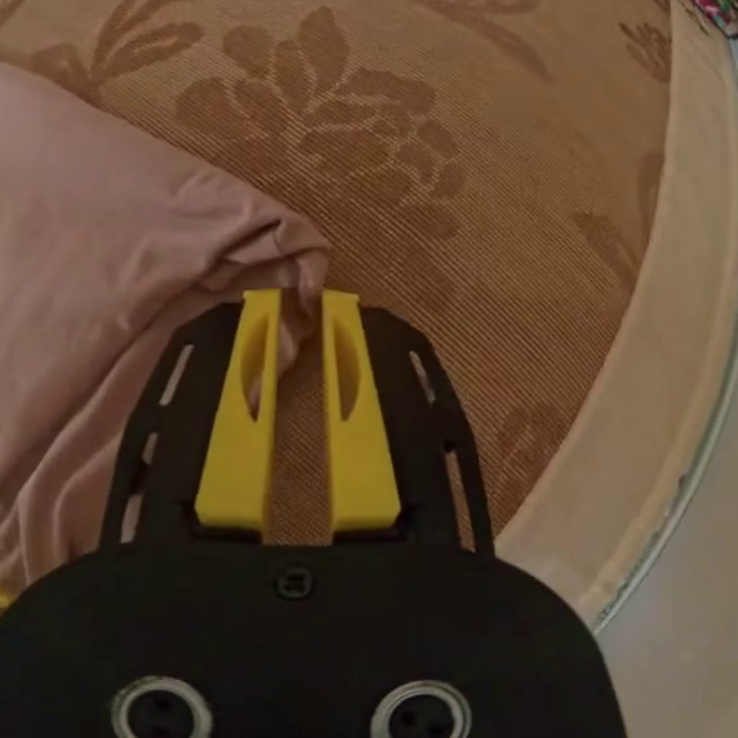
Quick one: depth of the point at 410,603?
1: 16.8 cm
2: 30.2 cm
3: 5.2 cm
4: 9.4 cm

3

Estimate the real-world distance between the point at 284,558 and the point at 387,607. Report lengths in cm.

1.8 cm.

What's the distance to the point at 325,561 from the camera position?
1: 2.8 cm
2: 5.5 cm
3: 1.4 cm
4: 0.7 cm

2

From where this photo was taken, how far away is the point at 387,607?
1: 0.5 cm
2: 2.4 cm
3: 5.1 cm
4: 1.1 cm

3

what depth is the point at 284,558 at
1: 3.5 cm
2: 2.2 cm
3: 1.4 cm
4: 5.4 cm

4

